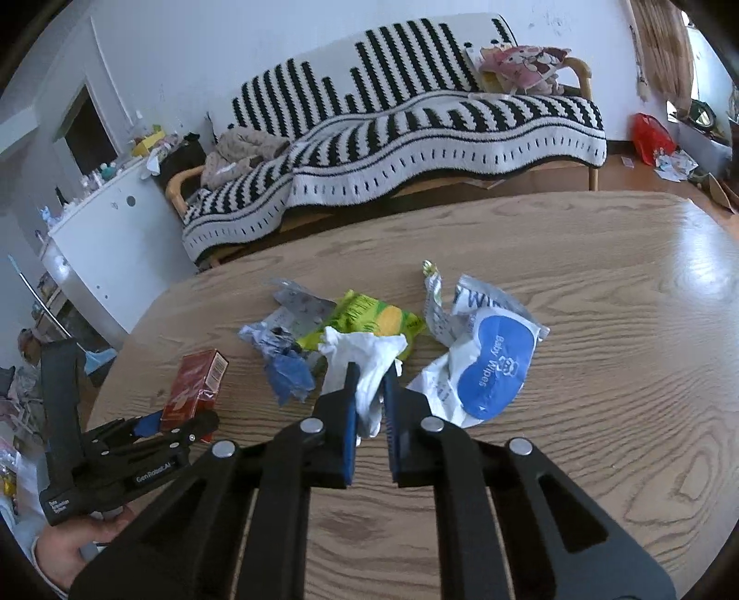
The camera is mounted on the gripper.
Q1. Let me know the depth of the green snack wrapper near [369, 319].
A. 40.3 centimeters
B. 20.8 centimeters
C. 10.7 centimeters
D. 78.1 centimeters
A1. B. 20.8 centimeters

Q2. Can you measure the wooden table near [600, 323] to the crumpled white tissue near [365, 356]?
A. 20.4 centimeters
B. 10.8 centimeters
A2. A. 20.4 centimeters

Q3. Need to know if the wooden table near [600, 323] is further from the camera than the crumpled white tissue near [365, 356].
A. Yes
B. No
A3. A. Yes

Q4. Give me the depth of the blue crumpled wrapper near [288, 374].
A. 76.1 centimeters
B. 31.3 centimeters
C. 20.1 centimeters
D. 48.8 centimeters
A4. C. 20.1 centimeters

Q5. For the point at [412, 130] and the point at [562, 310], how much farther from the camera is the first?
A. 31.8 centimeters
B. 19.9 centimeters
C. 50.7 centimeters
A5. C. 50.7 centimeters

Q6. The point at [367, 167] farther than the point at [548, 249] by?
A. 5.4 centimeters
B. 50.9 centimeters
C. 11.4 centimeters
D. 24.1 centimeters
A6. B. 50.9 centimeters

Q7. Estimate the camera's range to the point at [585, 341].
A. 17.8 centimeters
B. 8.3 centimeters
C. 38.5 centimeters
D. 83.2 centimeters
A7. A. 17.8 centimeters

